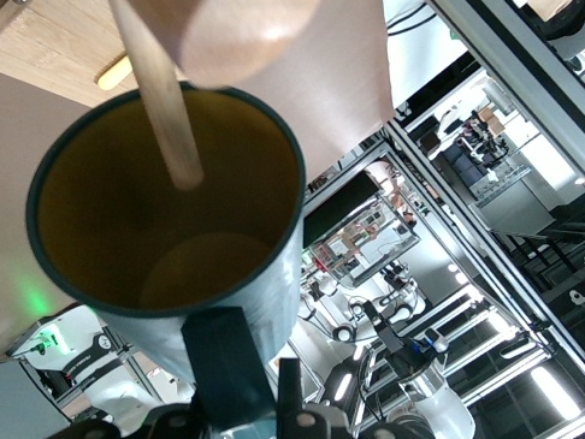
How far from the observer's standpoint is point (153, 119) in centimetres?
12.3

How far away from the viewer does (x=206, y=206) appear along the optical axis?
0.203 meters

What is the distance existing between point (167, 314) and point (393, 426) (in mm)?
61

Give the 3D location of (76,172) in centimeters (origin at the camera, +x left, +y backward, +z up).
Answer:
(6.9, -14.7, 1.5)

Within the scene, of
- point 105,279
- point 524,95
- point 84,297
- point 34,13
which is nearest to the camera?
point 84,297

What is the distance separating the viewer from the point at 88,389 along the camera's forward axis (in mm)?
1070

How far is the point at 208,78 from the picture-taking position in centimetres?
6.8

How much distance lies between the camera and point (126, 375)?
3.686 feet

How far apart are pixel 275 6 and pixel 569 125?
439 mm

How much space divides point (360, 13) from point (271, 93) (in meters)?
0.202

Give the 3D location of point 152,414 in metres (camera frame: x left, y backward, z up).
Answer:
(0.039, -0.128, -0.055)

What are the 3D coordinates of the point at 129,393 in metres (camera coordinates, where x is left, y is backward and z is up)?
(0.395, -1.110, -0.423)

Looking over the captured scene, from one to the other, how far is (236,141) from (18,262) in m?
0.735

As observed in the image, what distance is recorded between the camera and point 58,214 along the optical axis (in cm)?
14.0

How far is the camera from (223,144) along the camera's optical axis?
0.171 meters

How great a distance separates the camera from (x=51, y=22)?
386 millimetres

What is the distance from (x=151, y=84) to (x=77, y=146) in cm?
4.8

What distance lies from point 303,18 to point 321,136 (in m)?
1.245

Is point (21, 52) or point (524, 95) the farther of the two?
point (524, 95)

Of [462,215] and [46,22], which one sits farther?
[462,215]

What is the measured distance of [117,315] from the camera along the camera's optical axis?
0.374ft

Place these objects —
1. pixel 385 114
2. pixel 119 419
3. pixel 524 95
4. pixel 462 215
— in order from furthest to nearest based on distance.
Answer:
pixel 462 215 > pixel 385 114 > pixel 119 419 > pixel 524 95

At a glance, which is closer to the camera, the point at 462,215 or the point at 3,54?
the point at 3,54
